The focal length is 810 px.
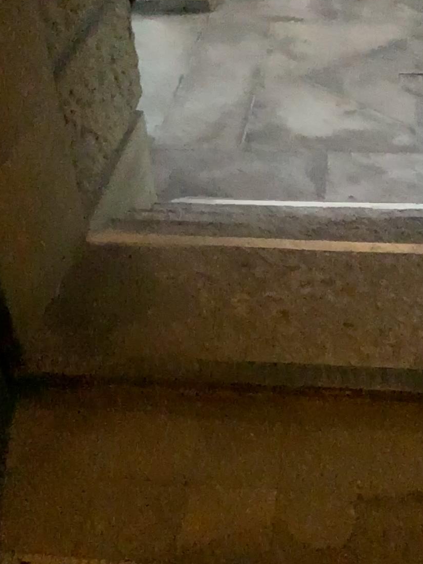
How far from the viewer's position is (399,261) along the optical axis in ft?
7.74

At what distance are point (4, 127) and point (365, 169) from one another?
2680 millimetres

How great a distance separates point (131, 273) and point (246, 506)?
0.89 metres

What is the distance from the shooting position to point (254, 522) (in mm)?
1698

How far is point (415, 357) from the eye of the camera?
1996mm

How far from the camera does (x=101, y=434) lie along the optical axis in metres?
1.92

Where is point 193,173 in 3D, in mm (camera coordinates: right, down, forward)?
(-99, -580, 4344)

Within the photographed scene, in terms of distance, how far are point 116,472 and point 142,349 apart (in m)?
0.37

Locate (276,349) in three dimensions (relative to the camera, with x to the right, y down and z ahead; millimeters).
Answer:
(167, 172, 2055)

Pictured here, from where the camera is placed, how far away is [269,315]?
218 centimetres

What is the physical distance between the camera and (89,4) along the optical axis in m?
2.62

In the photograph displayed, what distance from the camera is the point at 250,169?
14.3 ft

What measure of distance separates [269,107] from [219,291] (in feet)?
9.51

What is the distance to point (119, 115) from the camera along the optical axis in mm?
3055

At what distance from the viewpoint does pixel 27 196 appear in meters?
2.12

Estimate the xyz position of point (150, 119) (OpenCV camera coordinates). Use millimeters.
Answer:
(-363, -973, 4893)
